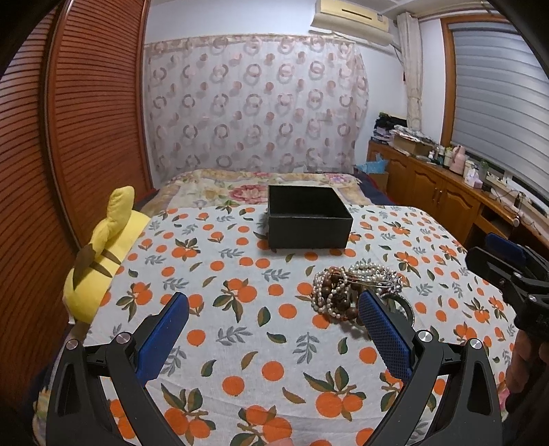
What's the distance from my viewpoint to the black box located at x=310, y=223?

1.0 ft from the camera.

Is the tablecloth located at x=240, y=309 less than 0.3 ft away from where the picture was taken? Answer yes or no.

no

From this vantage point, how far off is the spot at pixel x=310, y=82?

It's roughly 5.6 ft from the lens.

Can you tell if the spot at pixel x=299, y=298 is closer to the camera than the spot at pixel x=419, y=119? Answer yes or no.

yes

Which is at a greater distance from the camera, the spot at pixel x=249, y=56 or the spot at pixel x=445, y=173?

The spot at pixel x=249, y=56 is further.

